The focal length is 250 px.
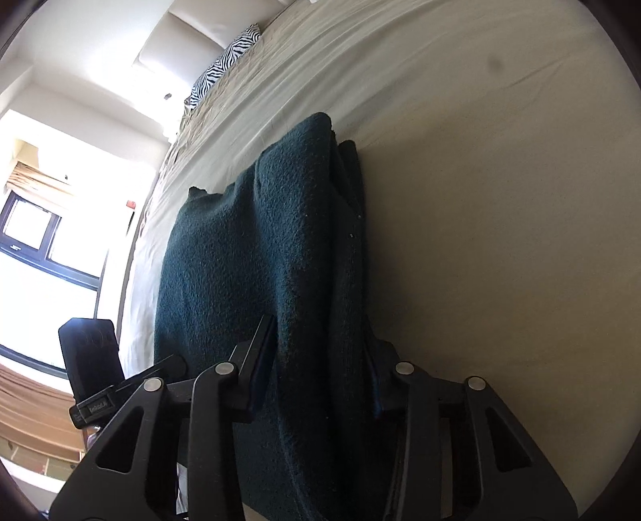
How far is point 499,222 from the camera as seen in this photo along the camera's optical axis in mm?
92

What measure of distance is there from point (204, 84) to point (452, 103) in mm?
1578

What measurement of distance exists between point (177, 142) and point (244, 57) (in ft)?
1.753

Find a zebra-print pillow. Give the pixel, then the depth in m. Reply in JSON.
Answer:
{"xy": [224, 66], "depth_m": 1.022}

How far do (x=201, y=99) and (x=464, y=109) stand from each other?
1527 millimetres

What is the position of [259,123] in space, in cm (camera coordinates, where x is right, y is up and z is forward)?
(-7.9, 19.1, 31.1)

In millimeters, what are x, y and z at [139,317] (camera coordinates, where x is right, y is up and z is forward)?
(-416, -143, 468)

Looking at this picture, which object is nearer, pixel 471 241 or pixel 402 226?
pixel 471 241

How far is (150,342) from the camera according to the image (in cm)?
36.0

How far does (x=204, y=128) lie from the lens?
26.30 inches

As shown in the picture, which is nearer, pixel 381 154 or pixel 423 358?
pixel 423 358

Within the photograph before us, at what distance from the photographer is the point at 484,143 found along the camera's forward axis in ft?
0.342

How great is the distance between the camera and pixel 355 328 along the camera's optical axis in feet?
0.301

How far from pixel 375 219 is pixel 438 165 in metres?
0.050

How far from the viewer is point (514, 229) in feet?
0.283

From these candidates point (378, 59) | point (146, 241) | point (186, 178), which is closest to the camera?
point (378, 59)

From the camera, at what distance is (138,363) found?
0.399 meters

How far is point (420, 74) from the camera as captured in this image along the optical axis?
5.75 inches
